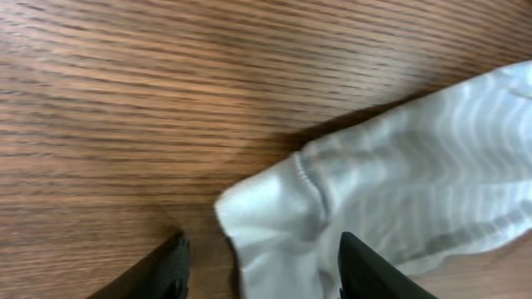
[request] Alignment to the pale striped garment located at (414, 179), two components please: lateral and vertical. Tell me briefly.
[reply] 65 mm to the right and 10 mm up, roughly.
[request] how far do the fingers have to go forward to get to the pale striped garment located at (414, 179)
Tell me briefly.
[reply] Close to 28 mm.
